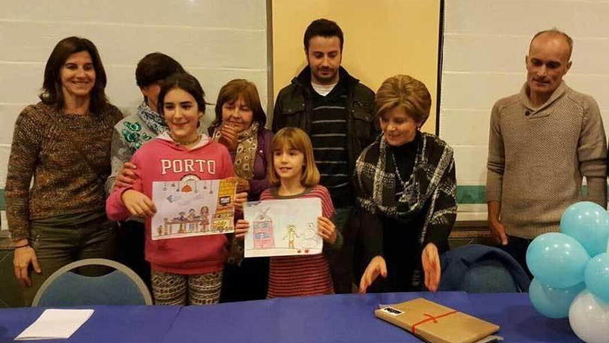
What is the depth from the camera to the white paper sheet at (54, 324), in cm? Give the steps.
Edge pixels: (14, 339), (94, 310)
Physical size across the line of sight ≈ 30.6 cm
Apparent size = sqrt((94 - 14)^2 + (339 - 310)^2) = 85 px
Focal length ≈ 470 px
Distance from the camera = focal length * physical size / apparent size = 470 * 30.6 / 85 = 169.2 cm
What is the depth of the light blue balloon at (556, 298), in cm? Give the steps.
Edge pixels: (528, 288), (584, 288)
Physical size across the line of sight ≈ 19.3 cm
Apparent size = 584 - 528 = 56 px
Distance from the camera = focal length * physical size / apparent size = 470 * 19.3 / 56 = 162.0 cm
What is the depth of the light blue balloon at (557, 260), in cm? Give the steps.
Edge pixels: (525, 258), (590, 258)
Physical size across the line of sight ≈ 21.7 cm
Apparent size = 590 - 525 = 65 px
Distance from the camera = focal length * physical size / apparent size = 470 * 21.7 / 65 = 156.9 cm
